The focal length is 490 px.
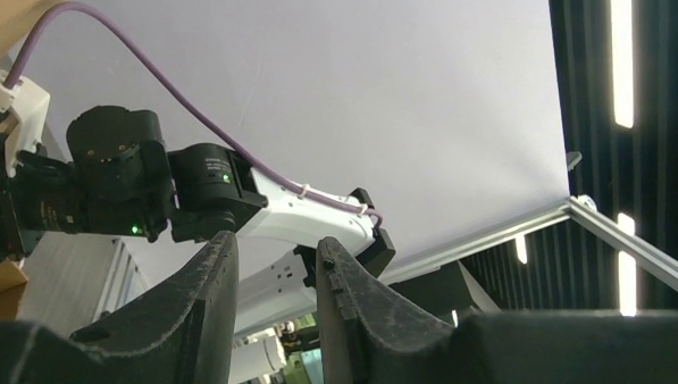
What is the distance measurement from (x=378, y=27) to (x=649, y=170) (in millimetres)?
2351

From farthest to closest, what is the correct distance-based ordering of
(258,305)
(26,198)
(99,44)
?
(99,44) > (258,305) > (26,198)

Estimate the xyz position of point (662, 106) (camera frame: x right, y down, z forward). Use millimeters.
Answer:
(1455, -391, 2381)

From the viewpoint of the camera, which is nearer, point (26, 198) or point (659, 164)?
point (26, 198)

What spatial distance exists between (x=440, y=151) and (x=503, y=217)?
9.38 inches

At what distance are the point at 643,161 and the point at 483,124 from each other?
2.077 meters

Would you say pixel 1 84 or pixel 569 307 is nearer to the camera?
pixel 1 84

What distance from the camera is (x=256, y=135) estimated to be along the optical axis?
2.926ft

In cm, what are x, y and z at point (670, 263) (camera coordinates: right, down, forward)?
(57.2, 12.3, 92.2)

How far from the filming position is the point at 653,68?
2385 millimetres

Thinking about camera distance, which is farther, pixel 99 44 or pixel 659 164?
pixel 659 164

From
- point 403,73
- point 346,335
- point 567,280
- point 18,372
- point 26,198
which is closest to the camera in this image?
point 18,372

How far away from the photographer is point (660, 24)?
220.2cm

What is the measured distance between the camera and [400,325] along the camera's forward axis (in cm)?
7.8

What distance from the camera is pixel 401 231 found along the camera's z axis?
1069 millimetres

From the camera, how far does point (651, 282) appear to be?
9.890 ft

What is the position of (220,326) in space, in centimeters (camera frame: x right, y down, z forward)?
(-2.5, 2.9, 10.3)

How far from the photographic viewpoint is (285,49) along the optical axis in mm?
840

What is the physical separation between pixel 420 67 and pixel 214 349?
0.884 meters

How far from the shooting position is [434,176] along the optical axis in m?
1.032

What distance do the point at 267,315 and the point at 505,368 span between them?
0.620m

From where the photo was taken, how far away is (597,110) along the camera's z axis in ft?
9.315

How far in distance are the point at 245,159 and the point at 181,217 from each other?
9.2 cm
